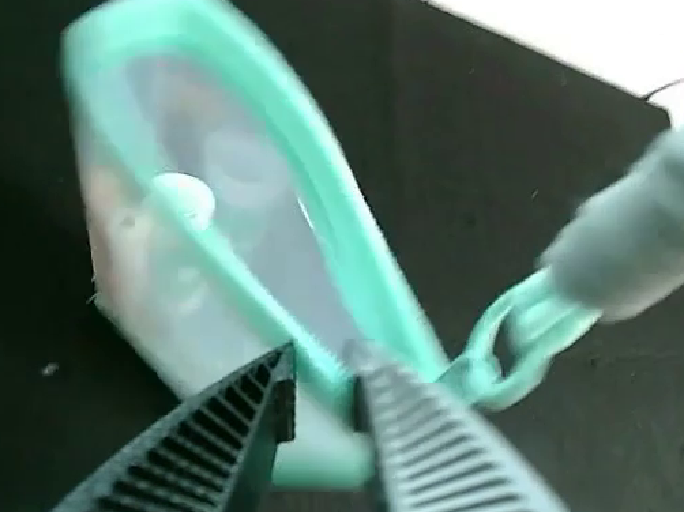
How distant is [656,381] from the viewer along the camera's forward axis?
453 mm

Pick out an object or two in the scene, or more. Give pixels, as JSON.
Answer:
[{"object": "pouch wall", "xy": [232, 262]}, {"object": "grey sleeve", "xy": [668, 219]}]

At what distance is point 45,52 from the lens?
11.07 inches

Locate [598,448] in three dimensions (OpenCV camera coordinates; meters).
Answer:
(0.172, 0.129, 0.416)

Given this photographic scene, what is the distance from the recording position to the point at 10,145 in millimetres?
268

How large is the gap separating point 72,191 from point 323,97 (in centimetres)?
14.2

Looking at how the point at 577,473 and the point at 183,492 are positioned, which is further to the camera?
the point at 577,473

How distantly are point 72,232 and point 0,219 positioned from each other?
0.028 meters

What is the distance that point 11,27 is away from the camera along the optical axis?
0.904 feet

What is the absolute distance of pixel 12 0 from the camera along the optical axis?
277 mm

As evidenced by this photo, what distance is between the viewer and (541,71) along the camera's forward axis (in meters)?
0.432

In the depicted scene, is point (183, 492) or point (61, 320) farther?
point (61, 320)

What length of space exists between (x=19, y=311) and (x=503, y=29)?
0.351 metres

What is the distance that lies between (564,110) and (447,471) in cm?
39.7

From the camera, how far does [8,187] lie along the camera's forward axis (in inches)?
10.44

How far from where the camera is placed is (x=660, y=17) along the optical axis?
505 millimetres

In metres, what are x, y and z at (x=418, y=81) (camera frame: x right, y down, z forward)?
(0.047, -0.106, 0.379)
